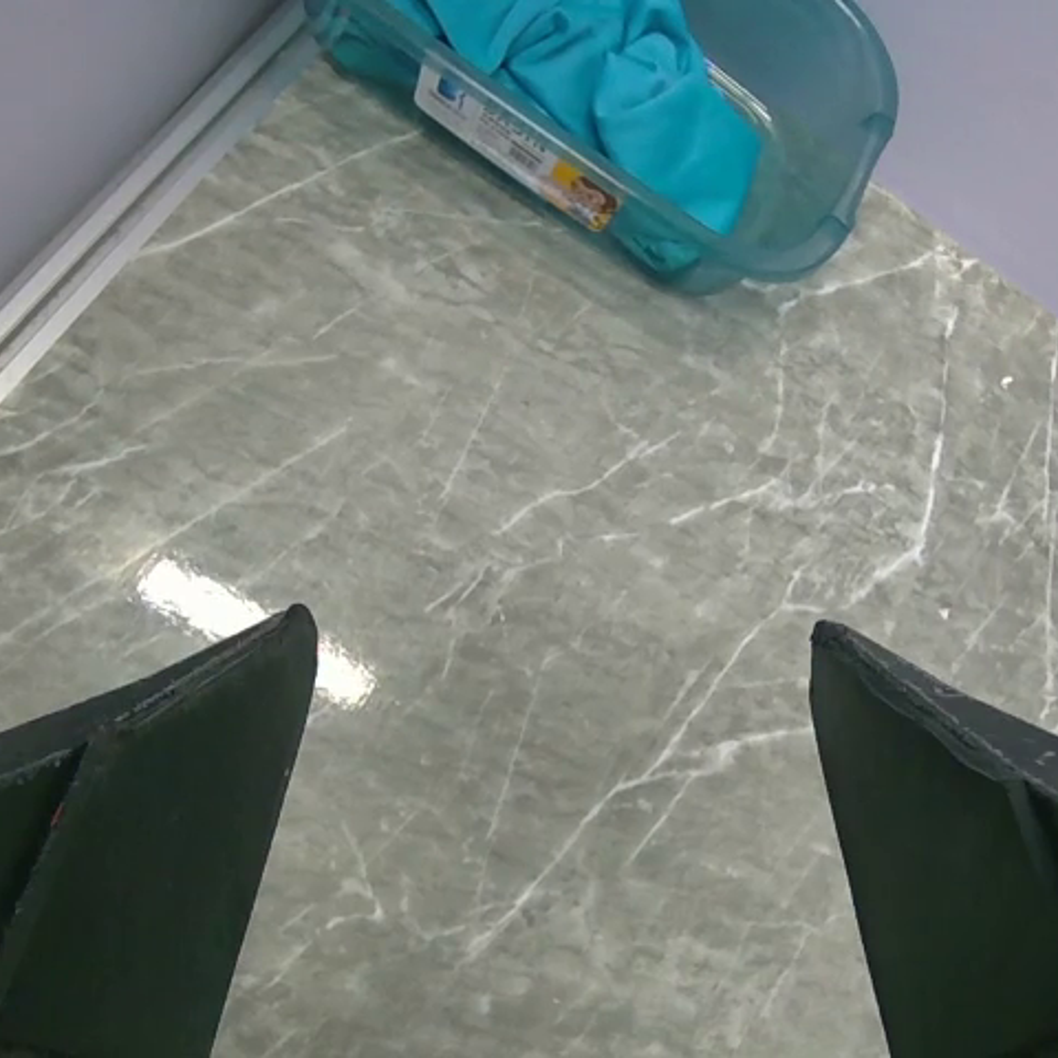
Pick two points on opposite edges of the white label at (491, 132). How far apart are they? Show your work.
Real size ≈ 12.5 cm
Opposite edges: (420, 80), (611, 219)
Size in pixels = √((611 - 420)² + (219 - 80)²) = 236 px
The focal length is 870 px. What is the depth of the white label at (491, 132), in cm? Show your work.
Depth = focal length × real size / size in pixels = 870 × 12.5 / 236 = 46.1 cm
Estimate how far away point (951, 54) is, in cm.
54.8
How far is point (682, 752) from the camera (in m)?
0.46
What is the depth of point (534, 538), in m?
0.46
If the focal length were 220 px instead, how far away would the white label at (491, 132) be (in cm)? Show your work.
Depth = focal length × real size / size in pixels = 220 × 12.5 / 236 = 11.7 cm
